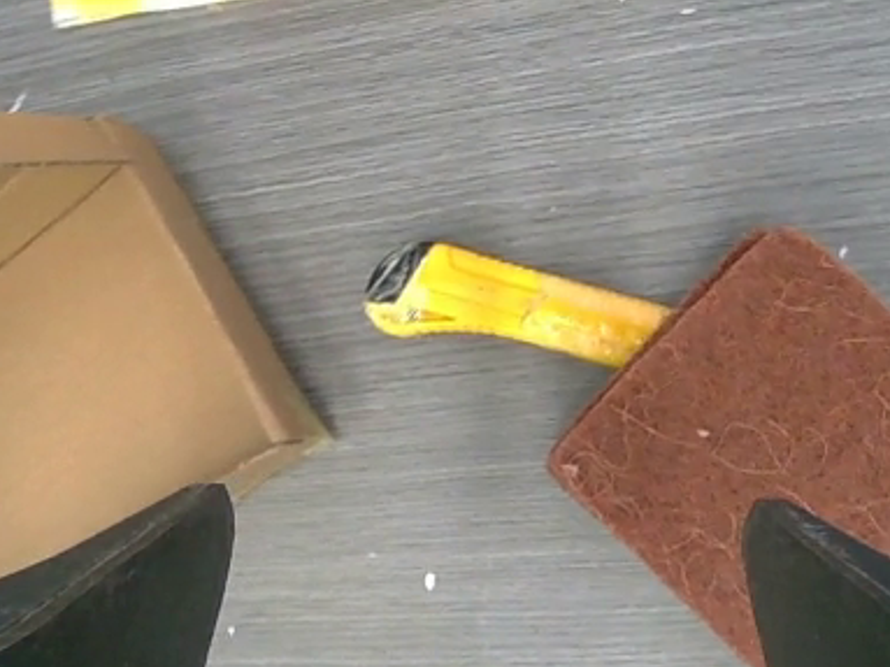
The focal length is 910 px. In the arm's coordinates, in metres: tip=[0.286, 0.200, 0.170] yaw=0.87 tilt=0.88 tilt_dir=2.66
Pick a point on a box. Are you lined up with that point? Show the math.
Box: at (12, 345)
Spot straight below the gripper: (595, 461)
Offset right in the image ≈ -0.230 m
Offset up in the image ≈ 0.037 m
Image right, in the arm's axes = (cos(yaw), sin(yaw)) = (cos(0.87), sin(0.87)) = (0.645, 0.764)
Image up, in the arm's axes = (-sin(yaw), cos(yaw)) = (-0.764, 0.645)
Move = offset right * image right + offset up * image up = -0.230 * (0.645, 0.764) + 0.037 * (-0.764, 0.645) = (-0.177, -0.152) m
Goal = tip + move = (0.286, 0.200) + (-0.177, -0.152) = (0.109, 0.048) m
Distance to move = sqrt((-0.177)^2 + (-0.152)^2) = 0.233 m
Lined up (within 0.02 m)? 0.233 >= 0.02, so no
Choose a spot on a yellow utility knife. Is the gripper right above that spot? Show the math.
Yellow utility knife: at (431, 287)
Spot straight below the gripper: (595, 461)
Offset right in the image ≈ -0.055 m
Offset up in the image ≈ 0.054 m
Image right, in the arm's axes = (cos(yaw), sin(yaw)) = (cos(0.87), sin(0.87)) = (0.645, 0.764)
Image up, in the arm's axes = (-sin(yaw), cos(yaw)) = (-0.764, 0.645)
Move = offset right * image right + offset up * image up = -0.055 * (0.645, 0.764) + 0.054 * (-0.764, 0.645) = (-0.077, -0.007) m
Goal = tip + move = (0.286, 0.200) + (-0.077, -0.007) = (0.209, 0.193) m
Distance to move = sqrt((-0.077)^2 + (-0.007)^2) = 0.077 m
Lined up (within 0.02 m)? 0.077 >= 0.02, so no
